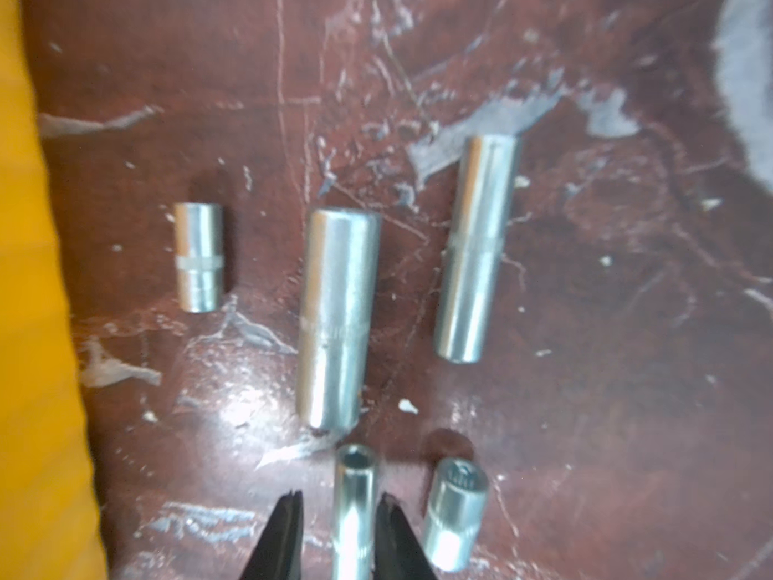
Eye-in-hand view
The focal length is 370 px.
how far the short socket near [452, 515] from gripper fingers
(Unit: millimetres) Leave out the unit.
31
